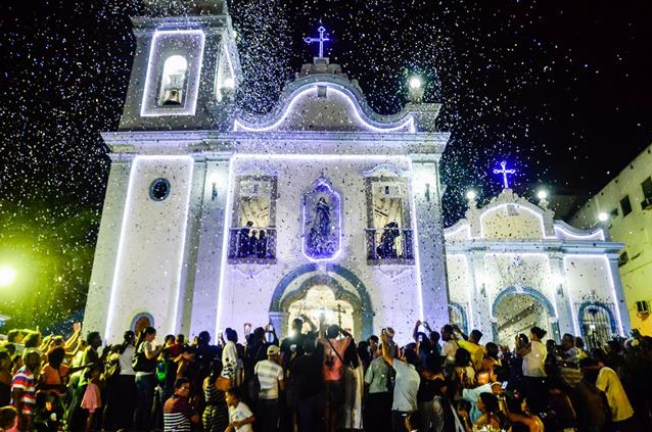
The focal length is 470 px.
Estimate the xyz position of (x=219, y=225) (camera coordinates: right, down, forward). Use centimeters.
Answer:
(-335, 29, 1479)

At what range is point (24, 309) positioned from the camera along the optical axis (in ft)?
73.6

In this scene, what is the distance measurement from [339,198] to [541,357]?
8.28 m

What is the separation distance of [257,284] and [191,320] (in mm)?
2134

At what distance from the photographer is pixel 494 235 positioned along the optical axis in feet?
64.4

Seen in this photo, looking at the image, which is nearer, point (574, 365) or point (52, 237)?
point (574, 365)

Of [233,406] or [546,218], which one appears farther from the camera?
[546,218]

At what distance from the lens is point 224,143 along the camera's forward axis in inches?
616

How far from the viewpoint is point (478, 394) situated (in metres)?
7.47

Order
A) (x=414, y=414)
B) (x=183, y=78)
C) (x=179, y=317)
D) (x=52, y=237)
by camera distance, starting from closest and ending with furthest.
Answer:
(x=414, y=414)
(x=179, y=317)
(x=183, y=78)
(x=52, y=237)

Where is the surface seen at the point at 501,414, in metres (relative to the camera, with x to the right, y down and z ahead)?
(2.56, 2.90, 6.90)

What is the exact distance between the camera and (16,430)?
19.0 feet

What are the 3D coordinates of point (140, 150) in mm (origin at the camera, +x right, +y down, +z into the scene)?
(-6320, -2228, 16075)

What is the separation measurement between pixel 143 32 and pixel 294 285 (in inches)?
462

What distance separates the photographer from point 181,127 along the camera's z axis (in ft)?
54.1

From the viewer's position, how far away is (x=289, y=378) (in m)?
7.47

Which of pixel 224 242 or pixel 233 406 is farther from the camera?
pixel 224 242

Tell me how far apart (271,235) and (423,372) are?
27.3 feet

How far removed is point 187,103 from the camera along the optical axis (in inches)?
670

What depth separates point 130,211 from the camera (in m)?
15.4

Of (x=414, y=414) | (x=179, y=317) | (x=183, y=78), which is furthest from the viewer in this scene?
(x=183, y=78)

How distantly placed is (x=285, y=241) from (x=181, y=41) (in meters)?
9.21

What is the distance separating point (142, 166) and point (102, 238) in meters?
2.73
